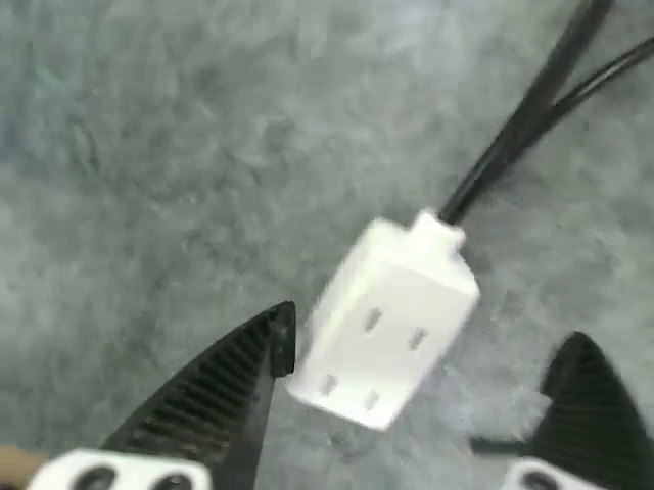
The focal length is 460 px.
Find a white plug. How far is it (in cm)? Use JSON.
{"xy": [401, 296], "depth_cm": 10.3}
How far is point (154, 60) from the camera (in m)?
0.104
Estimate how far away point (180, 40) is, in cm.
10.2
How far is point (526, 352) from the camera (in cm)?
13.2
